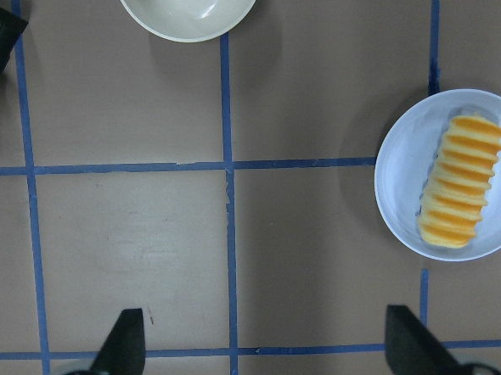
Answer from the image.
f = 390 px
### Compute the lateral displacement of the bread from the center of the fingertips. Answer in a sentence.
The lateral offset of the bread from the gripper fingertips is 23.5 centimeters right.

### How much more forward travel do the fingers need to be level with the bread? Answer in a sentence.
The gripper's remaining advance to be level with the bread is 27.8 centimeters.

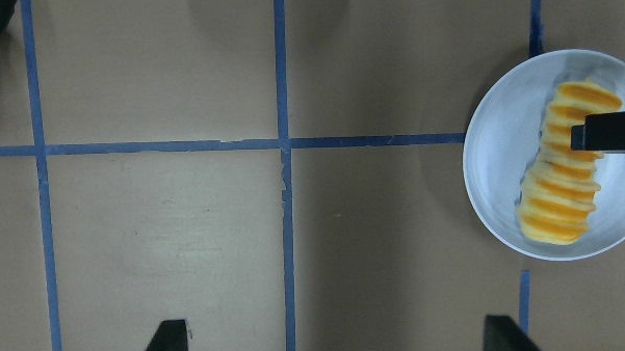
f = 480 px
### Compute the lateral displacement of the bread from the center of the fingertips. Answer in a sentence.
The lateral offset of the bread from the gripper fingertips is 22.8 centimeters right.

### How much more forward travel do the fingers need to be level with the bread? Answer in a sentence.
The gripper's remaining advance to be level with the bread is 27.9 centimeters.

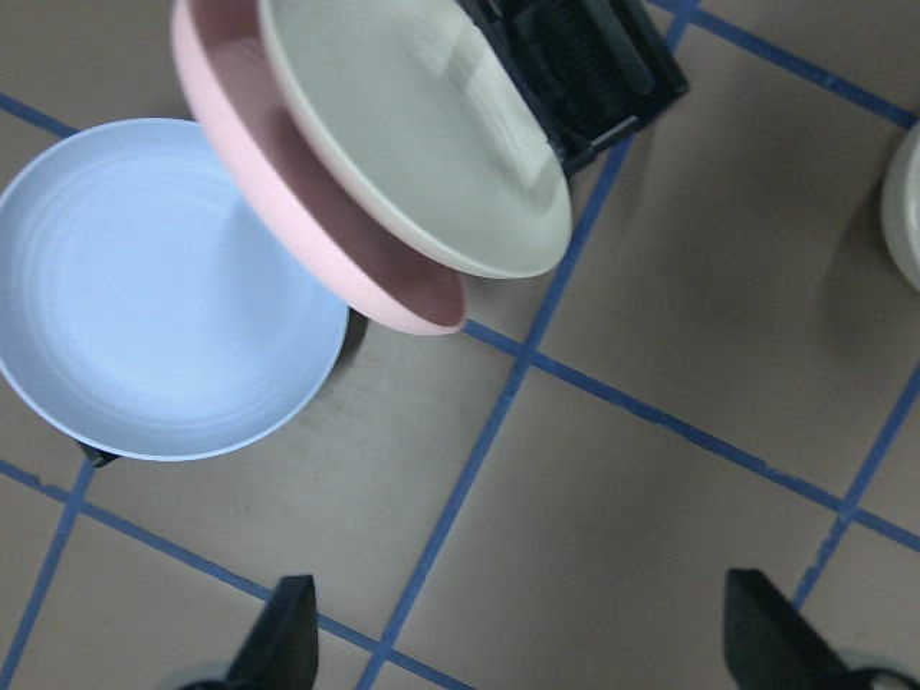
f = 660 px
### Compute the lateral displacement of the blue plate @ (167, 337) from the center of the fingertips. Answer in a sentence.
The lateral offset of the blue plate from the gripper fingertips is 20.7 centimeters left.

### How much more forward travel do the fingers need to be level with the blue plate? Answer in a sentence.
The gripper's remaining advance to be level with the blue plate is 28.1 centimeters.

